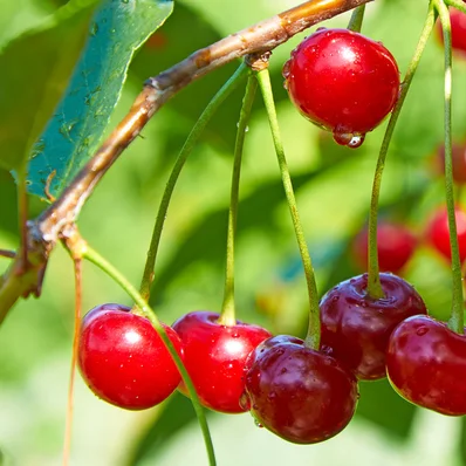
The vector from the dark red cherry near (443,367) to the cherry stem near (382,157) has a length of 3.8 cm.
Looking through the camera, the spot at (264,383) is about 28.2 cm away.
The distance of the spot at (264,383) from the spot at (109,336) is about 2.8 cm.
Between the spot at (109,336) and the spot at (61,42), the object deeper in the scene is the spot at (109,336).
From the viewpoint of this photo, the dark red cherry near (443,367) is 27.7 cm away.
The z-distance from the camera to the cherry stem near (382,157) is 28.7 cm.
